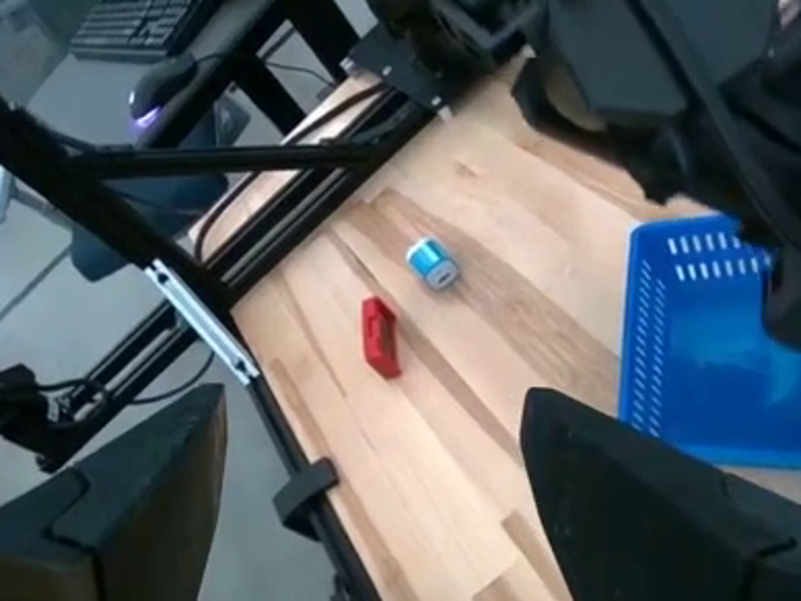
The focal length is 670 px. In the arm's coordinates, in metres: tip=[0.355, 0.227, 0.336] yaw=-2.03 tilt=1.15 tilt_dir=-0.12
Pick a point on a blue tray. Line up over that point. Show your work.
Blue tray: at (750, 402)
Going straight down, the gripper lands: below the picture
Error right in the picture ≈ 0.053 m
Error up in the picture ≈ 0.146 m
Picture right, in the arm's axes = (cos(yaw), sin(yaw)) = (cos(-2.03), sin(-2.03)) = (-0.443, -0.896)
Picture up, in the arm's axes = (-sin(yaw), cos(yaw)) = (0.896, -0.443)
Move = error right × picture right + error up × picture up = 0.053 × (-0.443, -0.896) + 0.146 × (0.896, -0.443) = (0.107, -0.112) m
New position = tip + move = (0.355, 0.227) + (0.107, -0.112) = (0.462, 0.115) m
Length of the move = √(0.107² + (-0.112)²) = 0.155 m
Already lined up (within 0.02 m)? 0.155 ≥ 0.02, so no
